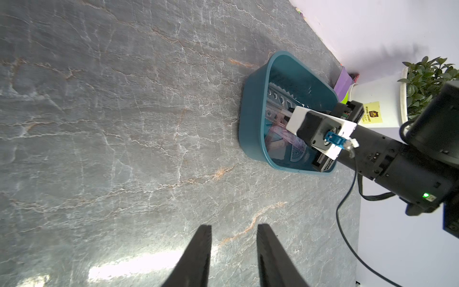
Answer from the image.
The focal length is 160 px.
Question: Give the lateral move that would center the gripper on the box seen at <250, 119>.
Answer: I'd say 1.1 in to the right.

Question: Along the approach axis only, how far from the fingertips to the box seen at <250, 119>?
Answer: Close to 6.1 in.

